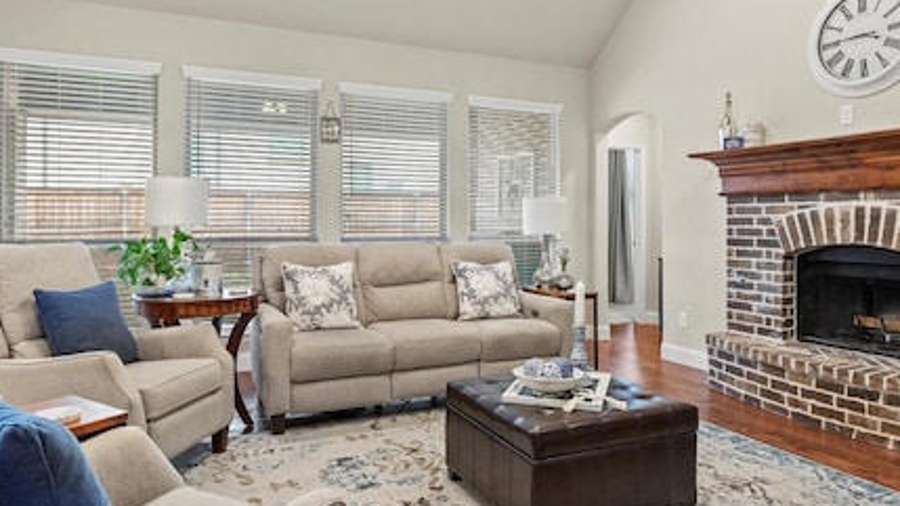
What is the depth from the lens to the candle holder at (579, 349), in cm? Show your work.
Edges: (577, 324), (579, 368)
Actual size parallel to the image plane ~ 19.0 cm
Size in pixels = sqrt((579 - 577)**2 + (368 - 324)**2) = 44 px
Focal length ~ 670 px
Depth = focal length * actual size / size in pixels = 670 * 19.0 / 44 = 289.3 cm
